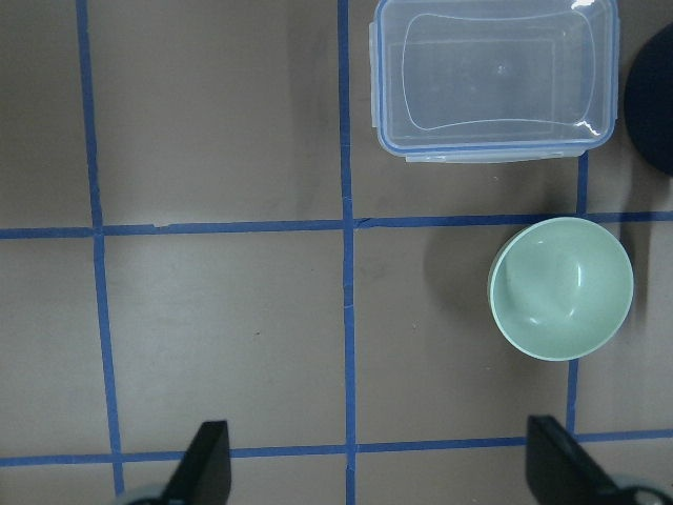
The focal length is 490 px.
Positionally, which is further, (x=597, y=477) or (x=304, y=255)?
(x=304, y=255)

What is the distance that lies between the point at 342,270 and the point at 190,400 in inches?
8.09

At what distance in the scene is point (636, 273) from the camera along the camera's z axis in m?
0.504

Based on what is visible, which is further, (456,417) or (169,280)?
(456,417)

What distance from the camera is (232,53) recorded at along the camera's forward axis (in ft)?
1.506

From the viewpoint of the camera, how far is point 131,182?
471mm

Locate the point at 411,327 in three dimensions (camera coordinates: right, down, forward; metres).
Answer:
(0.075, 0.077, 0.502)

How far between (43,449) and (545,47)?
0.625 metres

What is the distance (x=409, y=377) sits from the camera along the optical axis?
20.05 inches

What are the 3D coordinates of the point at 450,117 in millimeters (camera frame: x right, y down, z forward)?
(97, -117, 423)

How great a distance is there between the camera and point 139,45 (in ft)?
1.494

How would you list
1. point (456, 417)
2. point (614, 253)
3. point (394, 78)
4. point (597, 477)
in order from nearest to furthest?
point (597, 477)
point (394, 78)
point (614, 253)
point (456, 417)

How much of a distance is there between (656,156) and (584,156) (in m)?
0.065

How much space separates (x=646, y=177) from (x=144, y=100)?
49.8 cm

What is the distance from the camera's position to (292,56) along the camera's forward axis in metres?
0.462

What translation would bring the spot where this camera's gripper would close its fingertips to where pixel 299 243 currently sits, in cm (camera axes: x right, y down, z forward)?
(-5.1, -6.7, 32.6)

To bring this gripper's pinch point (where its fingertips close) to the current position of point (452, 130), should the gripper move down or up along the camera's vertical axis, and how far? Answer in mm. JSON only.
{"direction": "up", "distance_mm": 163}

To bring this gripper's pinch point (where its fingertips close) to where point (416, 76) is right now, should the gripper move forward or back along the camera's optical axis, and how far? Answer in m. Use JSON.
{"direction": "forward", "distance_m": 0.250}

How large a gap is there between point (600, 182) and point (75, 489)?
629mm

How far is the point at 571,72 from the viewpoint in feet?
1.377

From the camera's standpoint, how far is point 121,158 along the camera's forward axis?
0.468 meters

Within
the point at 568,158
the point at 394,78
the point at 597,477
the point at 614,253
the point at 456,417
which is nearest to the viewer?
the point at 597,477

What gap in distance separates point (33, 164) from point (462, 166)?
1.358 feet

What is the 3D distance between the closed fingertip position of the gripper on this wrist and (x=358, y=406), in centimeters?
36.6

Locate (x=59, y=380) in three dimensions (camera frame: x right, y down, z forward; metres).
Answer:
(-0.284, 0.130, 0.495)

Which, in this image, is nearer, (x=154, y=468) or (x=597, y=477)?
(x=597, y=477)

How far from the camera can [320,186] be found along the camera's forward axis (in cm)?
47.9
